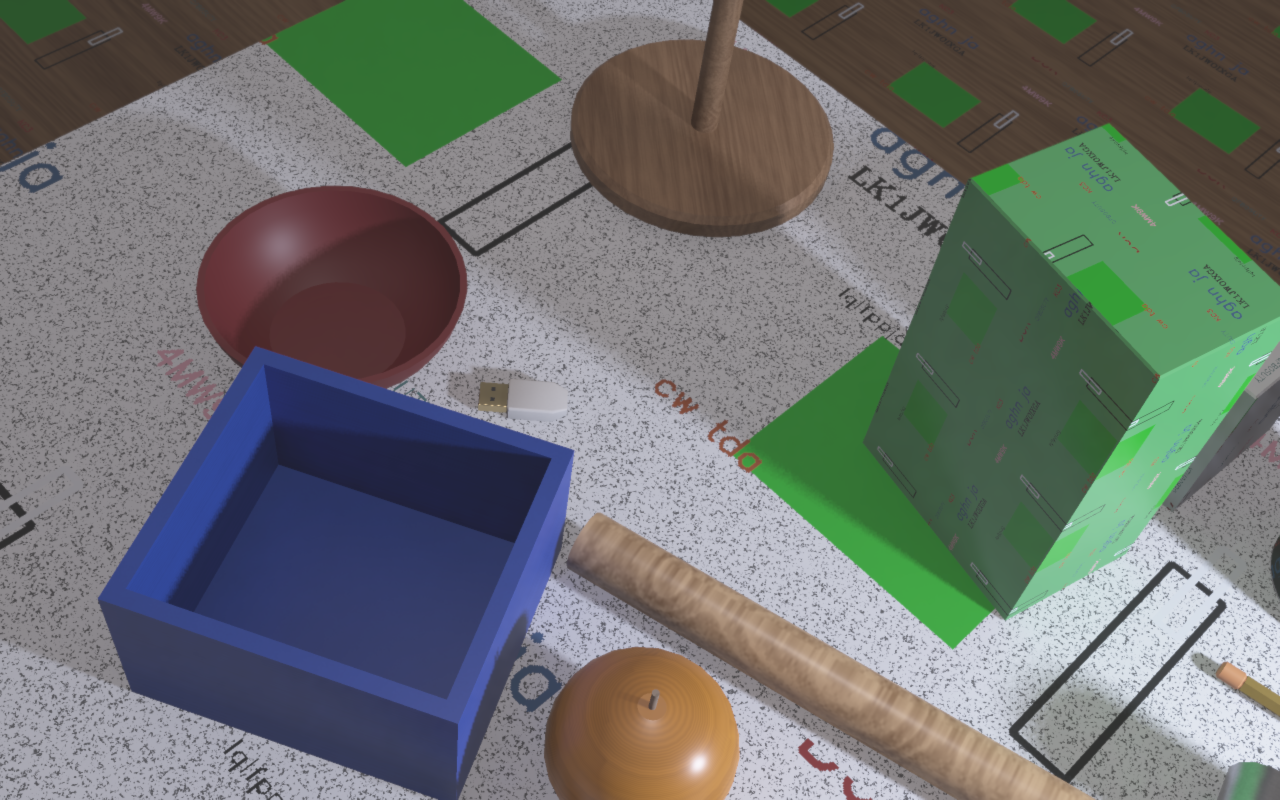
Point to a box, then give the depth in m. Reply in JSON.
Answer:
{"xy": [1067, 364], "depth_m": 0.500}

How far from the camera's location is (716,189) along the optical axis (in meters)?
0.696

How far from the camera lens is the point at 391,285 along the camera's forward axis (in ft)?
2.128

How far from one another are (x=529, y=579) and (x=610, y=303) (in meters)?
0.179

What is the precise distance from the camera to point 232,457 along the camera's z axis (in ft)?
1.772

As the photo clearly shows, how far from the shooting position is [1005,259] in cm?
50.8

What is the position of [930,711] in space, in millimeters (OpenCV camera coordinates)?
(104, 112, 537)

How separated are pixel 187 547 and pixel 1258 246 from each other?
1726mm

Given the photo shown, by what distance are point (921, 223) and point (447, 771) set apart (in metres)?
0.362

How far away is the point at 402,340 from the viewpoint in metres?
0.636

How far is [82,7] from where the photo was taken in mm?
1960

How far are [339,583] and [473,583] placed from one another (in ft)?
0.165

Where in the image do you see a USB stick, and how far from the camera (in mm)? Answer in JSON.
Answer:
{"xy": [524, 399], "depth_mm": 620}

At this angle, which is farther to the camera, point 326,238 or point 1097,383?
point 326,238

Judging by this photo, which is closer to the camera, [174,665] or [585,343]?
[174,665]

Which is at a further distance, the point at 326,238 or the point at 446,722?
the point at 326,238

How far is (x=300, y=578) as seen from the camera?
0.564m

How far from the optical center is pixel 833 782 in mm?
542

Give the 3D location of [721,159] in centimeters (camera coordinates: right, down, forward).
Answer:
(3.9, -11.4, 70.9)
